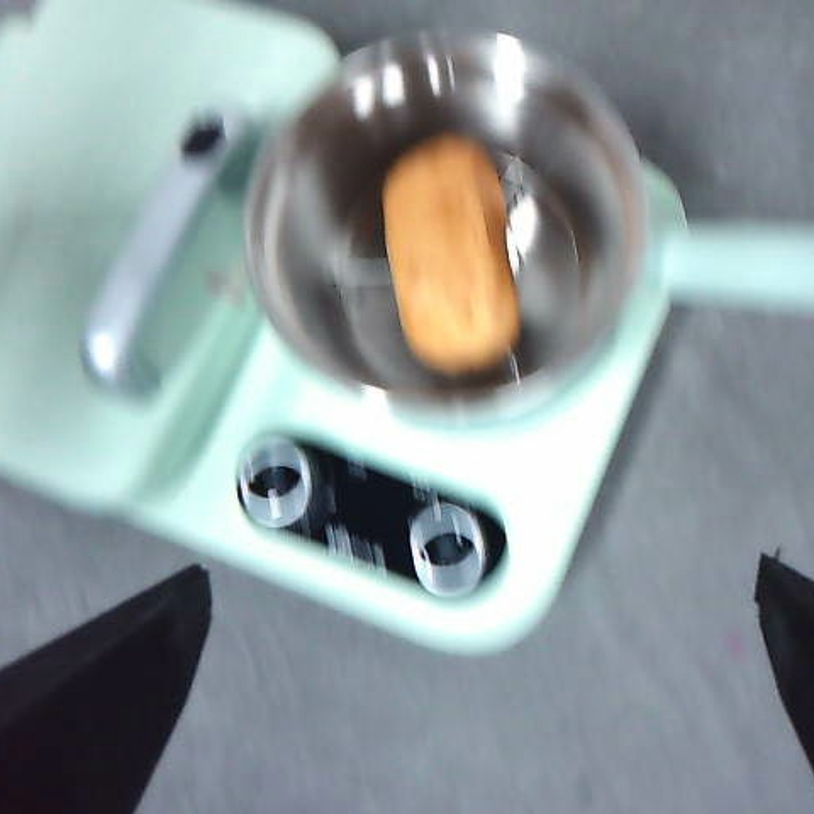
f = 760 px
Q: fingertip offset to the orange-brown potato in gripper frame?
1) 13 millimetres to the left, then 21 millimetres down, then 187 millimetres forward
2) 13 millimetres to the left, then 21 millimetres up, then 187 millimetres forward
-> 2
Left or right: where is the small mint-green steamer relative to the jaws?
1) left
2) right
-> 2
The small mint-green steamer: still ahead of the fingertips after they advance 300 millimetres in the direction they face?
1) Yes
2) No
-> 2
